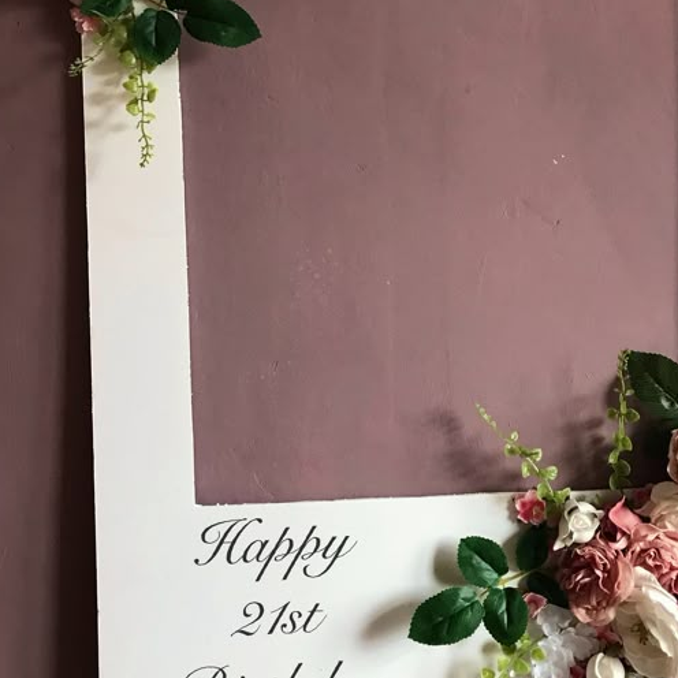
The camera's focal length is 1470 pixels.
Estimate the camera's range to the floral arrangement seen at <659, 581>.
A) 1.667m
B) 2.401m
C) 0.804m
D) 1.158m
D
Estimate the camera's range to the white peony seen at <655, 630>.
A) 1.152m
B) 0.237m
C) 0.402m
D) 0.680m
A
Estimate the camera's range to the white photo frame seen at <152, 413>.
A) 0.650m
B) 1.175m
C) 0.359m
B
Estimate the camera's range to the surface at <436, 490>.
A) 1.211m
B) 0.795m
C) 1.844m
A
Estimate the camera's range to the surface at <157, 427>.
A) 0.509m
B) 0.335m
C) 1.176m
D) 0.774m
C
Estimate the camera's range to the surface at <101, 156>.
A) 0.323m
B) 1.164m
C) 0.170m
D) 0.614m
B
